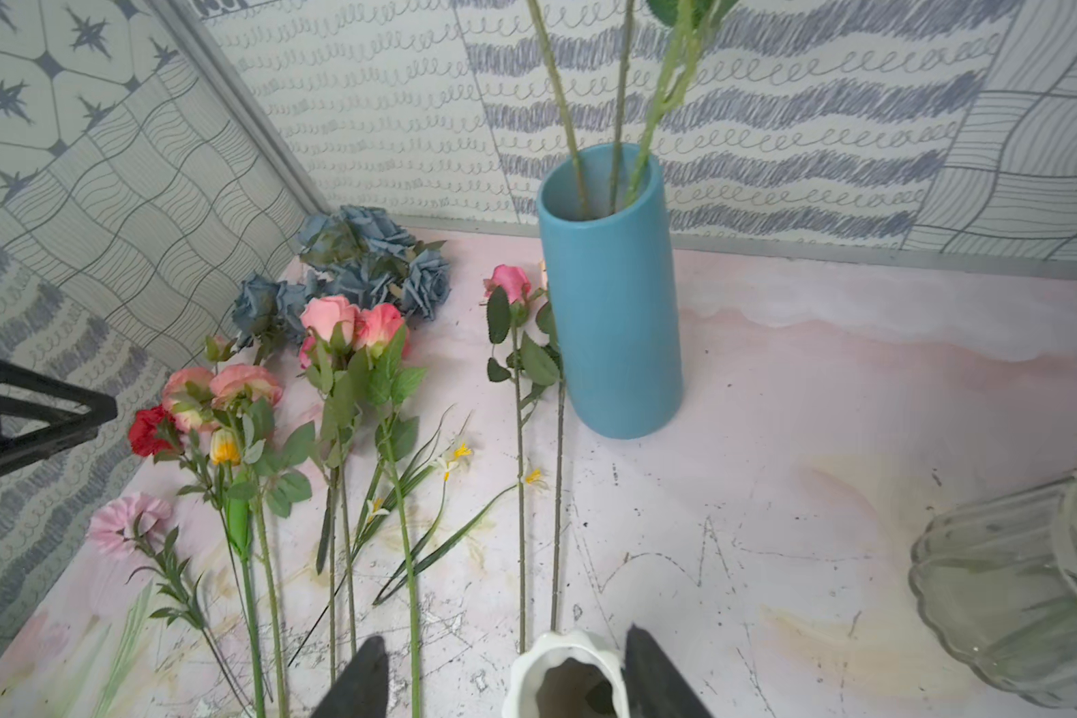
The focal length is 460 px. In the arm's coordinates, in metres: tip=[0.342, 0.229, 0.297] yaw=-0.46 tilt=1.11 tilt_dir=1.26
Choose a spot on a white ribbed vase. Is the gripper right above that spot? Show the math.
White ribbed vase: at (567, 711)
Where the gripper would land: (586, 705)
Offset right in the picture: about -0.008 m
Offset up in the picture: about -0.003 m
Picture right, in the arm's axes = (cos(yaw), sin(yaw)) = (cos(-0.46), sin(-0.46)) = (0.896, -0.444)
Picture up, in the arm's axes = (-sin(yaw), cos(yaw)) = (0.444, 0.896)
Move = offset right * picture right + offset up * picture up = -0.008 * (0.896, -0.444) + (-0.003) * (0.444, 0.896) = (-0.009, 0.001) m
Goal = tip + move = (0.342, 0.229) + (-0.009, 0.001) = (0.333, 0.230) m
Length of the move = sqrt((-0.009)^2 + 0.001^2) = 0.009 m
Lined up (within 0.02 m)? 0.009 < 0.02, so yes
